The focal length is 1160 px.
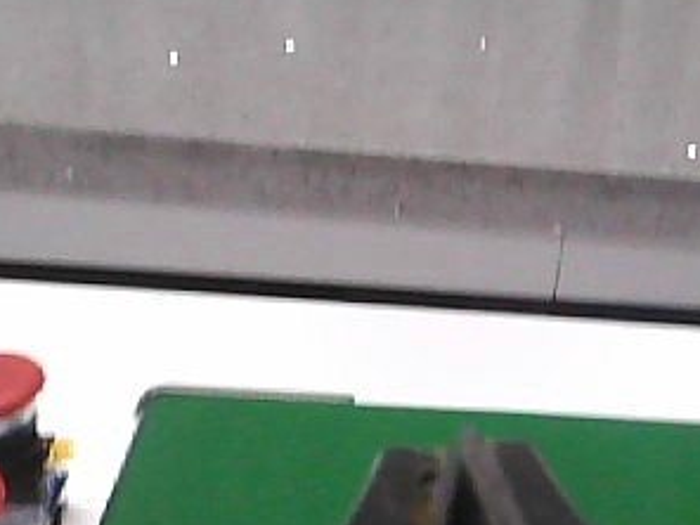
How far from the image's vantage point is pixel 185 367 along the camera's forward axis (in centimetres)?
57.3

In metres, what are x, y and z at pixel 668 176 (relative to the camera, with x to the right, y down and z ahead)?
(0.160, -0.044, 0.573)

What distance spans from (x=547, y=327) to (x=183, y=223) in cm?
20.1

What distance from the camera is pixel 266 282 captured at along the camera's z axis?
2.085 feet

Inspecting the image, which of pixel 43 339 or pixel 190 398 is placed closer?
pixel 190 398

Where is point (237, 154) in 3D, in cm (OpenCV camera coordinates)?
(-5.6, -5.4, 58.8)

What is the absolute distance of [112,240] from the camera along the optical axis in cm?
62.7

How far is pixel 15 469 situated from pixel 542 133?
0.32 metres

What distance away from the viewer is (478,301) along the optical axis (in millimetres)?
632

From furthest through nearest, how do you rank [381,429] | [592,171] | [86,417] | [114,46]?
[114,46] > [592,171] > [86,417] > [381,429]

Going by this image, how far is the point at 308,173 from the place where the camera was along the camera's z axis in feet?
1.94

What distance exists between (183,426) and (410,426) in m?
0.08

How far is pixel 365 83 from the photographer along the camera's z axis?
659mm

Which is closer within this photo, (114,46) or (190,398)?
(190,398)

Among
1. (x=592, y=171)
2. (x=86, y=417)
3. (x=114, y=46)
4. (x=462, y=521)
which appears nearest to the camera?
(x=462, y=521)

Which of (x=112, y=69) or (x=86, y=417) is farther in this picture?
(x=112, y=69)

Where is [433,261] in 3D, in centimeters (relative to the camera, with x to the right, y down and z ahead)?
(4.5, -0.1, 61.8)

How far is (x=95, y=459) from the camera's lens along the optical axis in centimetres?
51.0

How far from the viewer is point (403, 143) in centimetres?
58.7

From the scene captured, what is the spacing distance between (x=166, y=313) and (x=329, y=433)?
216 mm

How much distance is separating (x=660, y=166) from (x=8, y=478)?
1.111 feet

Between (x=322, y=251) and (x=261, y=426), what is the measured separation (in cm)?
20.8

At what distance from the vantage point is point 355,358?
58.5 cm
